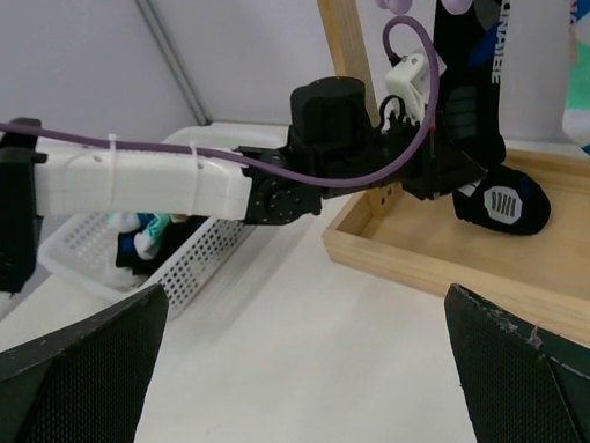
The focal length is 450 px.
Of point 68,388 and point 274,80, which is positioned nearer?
point 68,388

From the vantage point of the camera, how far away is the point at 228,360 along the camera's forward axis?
1.842ft

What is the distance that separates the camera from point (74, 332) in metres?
0.102

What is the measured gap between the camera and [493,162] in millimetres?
530

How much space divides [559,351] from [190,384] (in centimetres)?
52.7

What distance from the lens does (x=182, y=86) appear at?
3.509 ft

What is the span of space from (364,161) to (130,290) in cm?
42.0

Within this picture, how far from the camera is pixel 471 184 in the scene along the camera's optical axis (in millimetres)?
545

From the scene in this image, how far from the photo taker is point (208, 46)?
96.4 centimetres

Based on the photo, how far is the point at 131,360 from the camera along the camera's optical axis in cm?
12.2

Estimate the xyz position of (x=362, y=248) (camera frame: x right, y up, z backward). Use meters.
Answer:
(0.085, -0.033, -0.566)

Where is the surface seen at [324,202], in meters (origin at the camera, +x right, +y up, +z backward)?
(0.048, 0.030, -0.734)

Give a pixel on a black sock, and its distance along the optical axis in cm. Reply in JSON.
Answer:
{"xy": [477, 89], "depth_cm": 48.8}

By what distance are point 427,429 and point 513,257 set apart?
23.6cm

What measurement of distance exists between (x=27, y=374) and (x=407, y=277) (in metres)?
0.502

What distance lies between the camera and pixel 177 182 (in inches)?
15.80

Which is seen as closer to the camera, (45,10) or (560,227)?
(560,227)

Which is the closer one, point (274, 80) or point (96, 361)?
point (96, 361)
